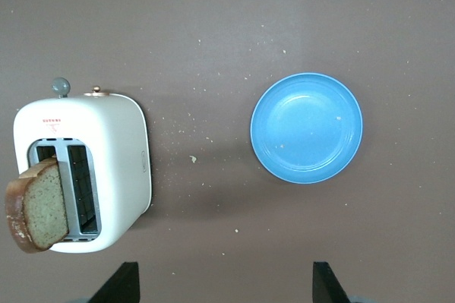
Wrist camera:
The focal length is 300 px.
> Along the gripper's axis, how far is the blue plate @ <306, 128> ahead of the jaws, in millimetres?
383
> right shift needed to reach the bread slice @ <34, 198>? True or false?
false
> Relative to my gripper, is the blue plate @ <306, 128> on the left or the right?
right
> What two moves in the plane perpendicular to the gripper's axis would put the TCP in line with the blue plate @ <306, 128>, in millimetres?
right by 121, up by 80
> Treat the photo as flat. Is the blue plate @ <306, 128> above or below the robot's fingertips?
above
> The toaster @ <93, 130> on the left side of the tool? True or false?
true
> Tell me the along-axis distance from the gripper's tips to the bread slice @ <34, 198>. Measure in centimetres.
18.6
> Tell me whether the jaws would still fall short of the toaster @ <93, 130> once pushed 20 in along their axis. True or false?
false
